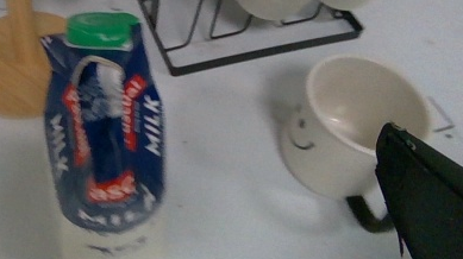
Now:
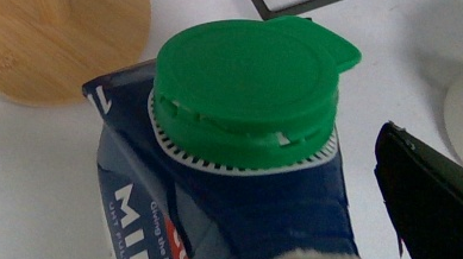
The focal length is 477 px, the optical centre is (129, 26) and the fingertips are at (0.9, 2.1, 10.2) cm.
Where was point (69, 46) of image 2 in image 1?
[34, 79]
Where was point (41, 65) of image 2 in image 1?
[13, 90]
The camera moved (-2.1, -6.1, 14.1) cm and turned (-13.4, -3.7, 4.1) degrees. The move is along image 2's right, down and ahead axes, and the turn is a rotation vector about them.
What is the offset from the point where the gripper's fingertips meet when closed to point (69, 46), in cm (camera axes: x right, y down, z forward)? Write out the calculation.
In image 1: (34, 79)
Lens distortion: small
Corrected for the turn = (34, 79) rotated by (13.4, 3.7, -4.1) degrees = (66, -27)
Shift in y = -27 - 46 = -73 px
Pixels from centre = -27 - 26 = -53 px
Depth = (focal length * move down - pixels from centre * move ahead) / shift = (477 * (-6.1) - (-53) * 14.1) / (-73) = (-2909.7 - (-747.3)) / (-73) = -2162.4 / (-73) = 29.6 cm
Right of the camera = (x - centre x) * depth / focal length = (69 - 129) * 29.6 / 477 = -3.7 cm
Down from the camera = (y - centre y) * depth / focal length = (46 - 26) * 29.6 / 477 = 1.2 cm
From the fingertips = (right, down, depth) - fingertips = (-3.7, 1.2, 29.6) - (0.9, 2.1, 10.2) = (-4.6, -0.9, 19.4) cm
Would the fingertips close on that exact spot? no
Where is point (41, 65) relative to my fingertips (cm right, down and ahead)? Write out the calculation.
In image 1: (13, 90)
Lens distortion: small
Corrected for the turn = (13, 90) rotated by (13.4, 3.7, -4.1) degrees = (47, -15)
Shift in y = -15 - 65 = -80 px
Pixels from centre = -15 - 26 = -41 px
Depth = (focal length * move down - pixels from centre * move ahead) / shift = (477 * (-6.1) - (-41) * 14.1) / (-80) = (-2909.7 - (-578.1)) / (-80) = -2331.6 / (-80) = 29.1 cm
Right of the camera = (x - centre x) * depth / focal length = (41 - 129) * 29.1 / 477 = -5.4 cm
Down from the camera = (y - centre y) * depth / focal length = (65 - 26) * 29.1 / 477 = 2.4 cm
From the fingertips = (right, down, depth) - fingertips = (-5.4, 2.4, 29.1) - (0.9, 2.1, 10.2) = (-6.3, 0.3, 18.9) cm
Would the fingertips close on that exact spot? no
